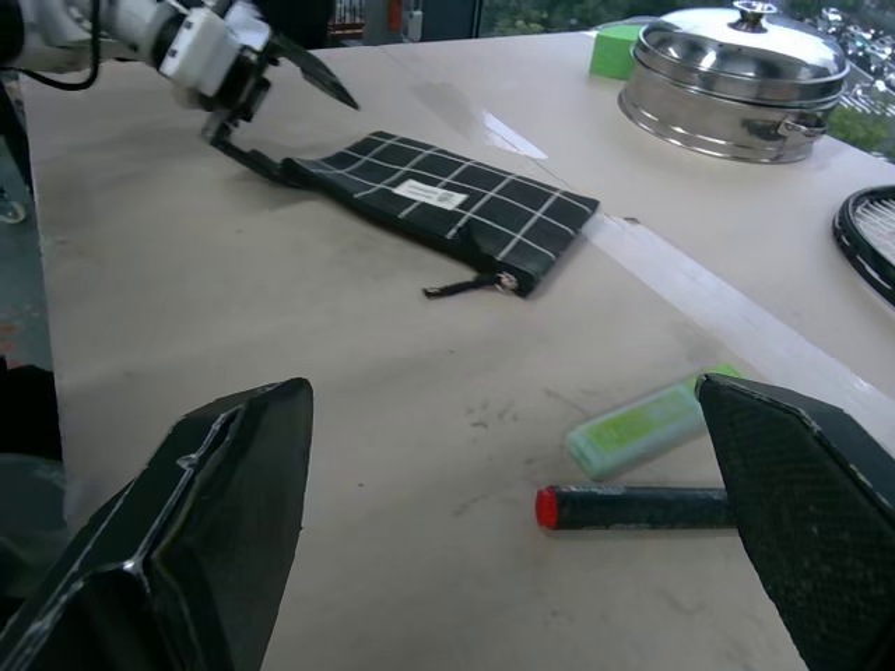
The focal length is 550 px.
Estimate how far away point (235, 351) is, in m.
0.277
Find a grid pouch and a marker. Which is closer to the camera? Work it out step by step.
Grid pouch: at (501, 222), depth ≈ 36.6 cm
Marker: at (576, 506), depth ≈ 21.7 cm
Compare the depths: 21.7 < 36.6
Closer: marker
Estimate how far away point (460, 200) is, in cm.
38.2
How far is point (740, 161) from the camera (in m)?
0.505
